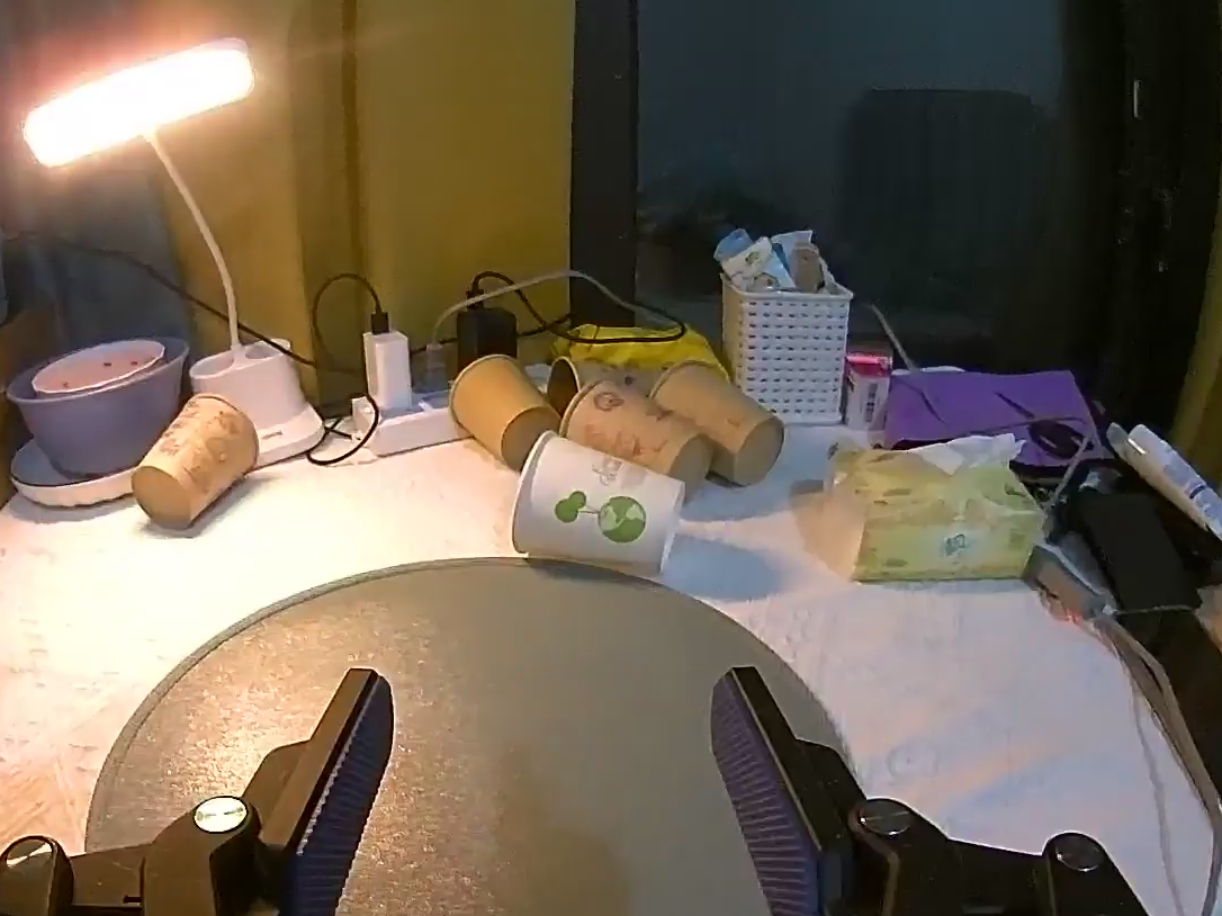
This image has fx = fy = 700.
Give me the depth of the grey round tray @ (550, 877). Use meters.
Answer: About 0.216 meters from the camera.
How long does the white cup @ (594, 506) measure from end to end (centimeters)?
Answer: Somewhere around 8.6 centimeters.
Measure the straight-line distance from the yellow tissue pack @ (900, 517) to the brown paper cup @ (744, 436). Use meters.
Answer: approx 0.128 meters
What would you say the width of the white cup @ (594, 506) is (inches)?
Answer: 2.3 inches, roughly.
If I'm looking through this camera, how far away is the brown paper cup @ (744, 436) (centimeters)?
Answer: Estimated at 44.2 centimeters.
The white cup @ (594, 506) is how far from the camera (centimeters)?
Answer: About 36.2 centimeters.
